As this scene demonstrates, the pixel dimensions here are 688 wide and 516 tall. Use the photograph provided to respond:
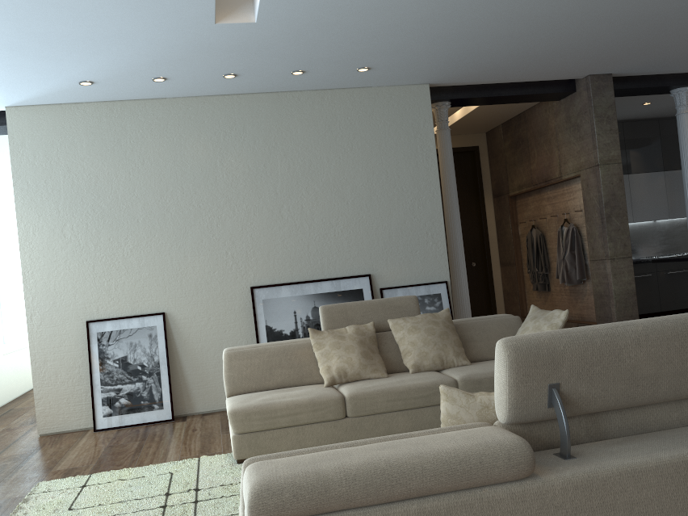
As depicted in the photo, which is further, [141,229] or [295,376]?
[141,229]

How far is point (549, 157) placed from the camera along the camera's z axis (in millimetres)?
8630

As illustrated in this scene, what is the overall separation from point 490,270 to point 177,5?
22.5ft

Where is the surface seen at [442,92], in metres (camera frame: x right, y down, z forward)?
(1.05, -1.76, 7.60)

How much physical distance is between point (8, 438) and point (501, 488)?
19.5 ft

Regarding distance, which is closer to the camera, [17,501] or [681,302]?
[17,501]

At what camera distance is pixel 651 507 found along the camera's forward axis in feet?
6.27

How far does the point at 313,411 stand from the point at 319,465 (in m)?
2.92

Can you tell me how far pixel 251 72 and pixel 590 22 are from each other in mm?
2862

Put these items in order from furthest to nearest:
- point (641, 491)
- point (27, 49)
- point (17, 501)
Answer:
point (27, 49) > point (17, 501) > point (641, 491)

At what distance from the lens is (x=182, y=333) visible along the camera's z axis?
6.73 m

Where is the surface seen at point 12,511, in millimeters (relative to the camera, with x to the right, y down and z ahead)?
(-1928, 1475, 4178)

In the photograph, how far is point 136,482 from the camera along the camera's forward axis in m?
4.46

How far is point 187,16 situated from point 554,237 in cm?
569

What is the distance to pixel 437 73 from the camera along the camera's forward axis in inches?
272

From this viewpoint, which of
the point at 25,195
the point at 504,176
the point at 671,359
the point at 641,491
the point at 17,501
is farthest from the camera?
the point at 504,176

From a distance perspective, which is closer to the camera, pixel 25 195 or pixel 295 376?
pixel 295 376

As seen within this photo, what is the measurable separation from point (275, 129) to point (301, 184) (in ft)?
1.92

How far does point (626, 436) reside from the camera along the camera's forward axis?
221cm

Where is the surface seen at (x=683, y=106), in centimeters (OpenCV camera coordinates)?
(394, -175, 828)

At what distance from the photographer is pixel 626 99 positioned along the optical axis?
30.0 feet

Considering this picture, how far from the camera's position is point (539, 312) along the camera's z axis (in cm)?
543

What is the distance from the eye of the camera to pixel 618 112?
32.7 feet
